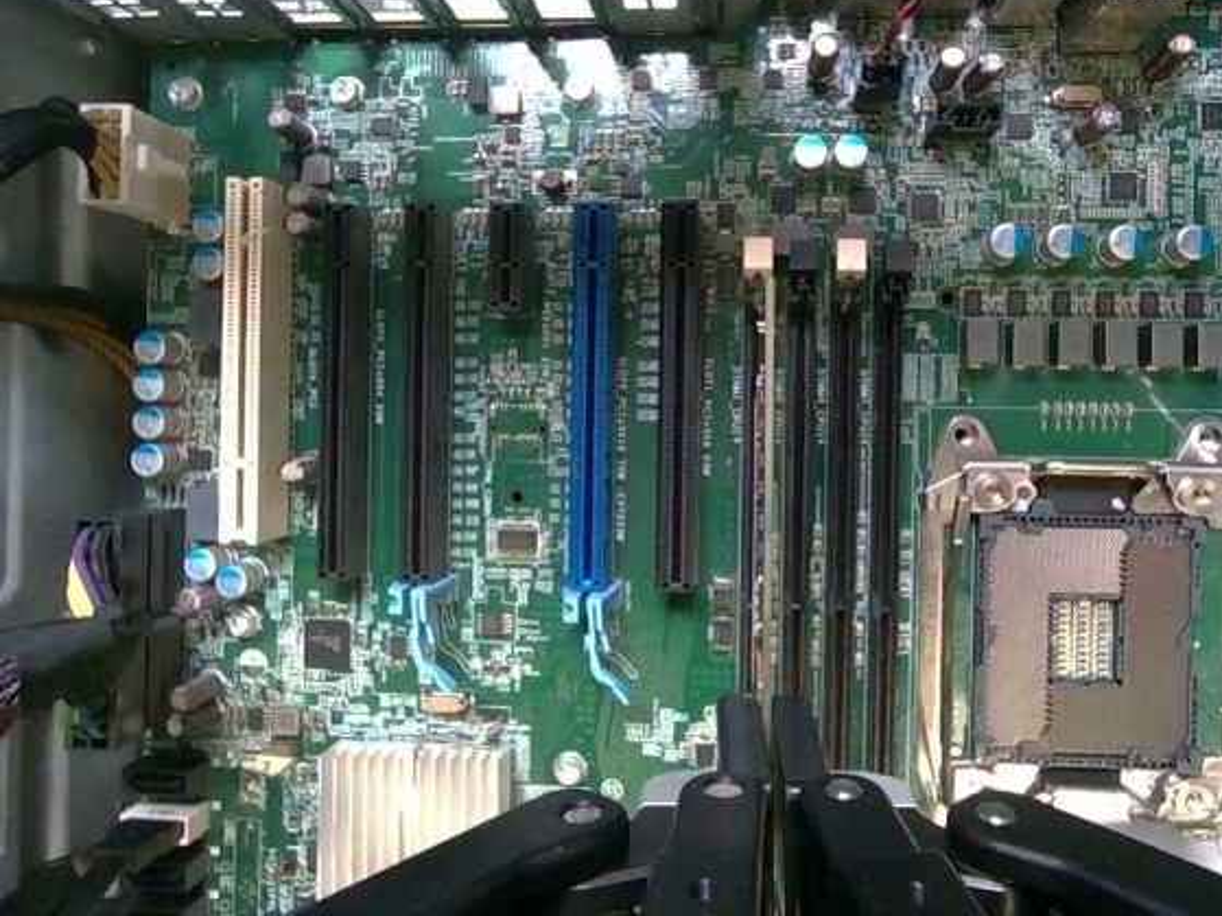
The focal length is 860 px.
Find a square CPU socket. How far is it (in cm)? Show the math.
Position in the image: (1085, 597)
Edge pixels: (1086, 763), (1090, 516)
Span in the image = √((1090 − 1086)² + (763 − 516)²) = 247 px
Real span ≈ 5.8 cm
Depth = focal length × real span / span in the image = 860 × 5.8 / 247 = 20.2 cm
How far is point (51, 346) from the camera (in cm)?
19.5
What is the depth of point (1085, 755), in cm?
19.9
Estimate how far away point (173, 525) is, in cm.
21.1
